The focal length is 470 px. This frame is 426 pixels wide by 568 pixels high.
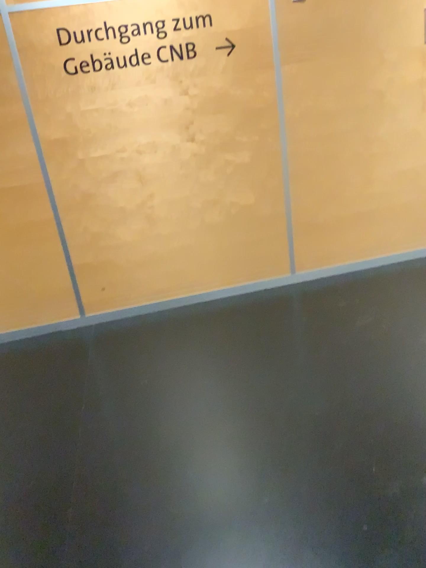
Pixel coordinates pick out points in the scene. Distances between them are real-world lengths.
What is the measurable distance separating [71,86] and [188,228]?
3.93ft

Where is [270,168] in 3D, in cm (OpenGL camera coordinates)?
(42, 78, -339)

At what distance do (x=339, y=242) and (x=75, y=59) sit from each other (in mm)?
2258

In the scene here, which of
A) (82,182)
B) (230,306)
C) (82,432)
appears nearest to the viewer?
(82,432)

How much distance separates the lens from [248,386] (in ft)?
7.99

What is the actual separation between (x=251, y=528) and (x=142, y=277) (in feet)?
7.02

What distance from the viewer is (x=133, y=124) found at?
312 centimetres

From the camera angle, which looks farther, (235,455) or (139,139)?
(139,139)

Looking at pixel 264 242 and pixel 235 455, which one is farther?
pixel 264 242

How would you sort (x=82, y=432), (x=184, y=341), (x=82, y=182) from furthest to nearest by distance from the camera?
(x=82, y=182)
(x=184, y=341)
(x=82, y=432)

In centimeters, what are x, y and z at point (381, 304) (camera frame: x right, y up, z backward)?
(110, -17, -306)

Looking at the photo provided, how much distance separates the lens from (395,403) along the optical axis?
84.5 inches

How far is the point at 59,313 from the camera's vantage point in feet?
11.3

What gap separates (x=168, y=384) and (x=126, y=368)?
34cm

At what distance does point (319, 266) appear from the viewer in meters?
3.70

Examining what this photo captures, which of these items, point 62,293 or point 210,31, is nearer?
point 210,31

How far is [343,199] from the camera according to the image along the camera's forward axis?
357cm

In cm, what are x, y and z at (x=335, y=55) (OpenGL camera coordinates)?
(83, 151, -320)

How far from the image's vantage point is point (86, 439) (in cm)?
222

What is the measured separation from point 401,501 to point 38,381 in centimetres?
203

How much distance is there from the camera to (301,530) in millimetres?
1603

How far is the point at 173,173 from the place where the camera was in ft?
10.8

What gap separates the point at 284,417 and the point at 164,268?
1.65m
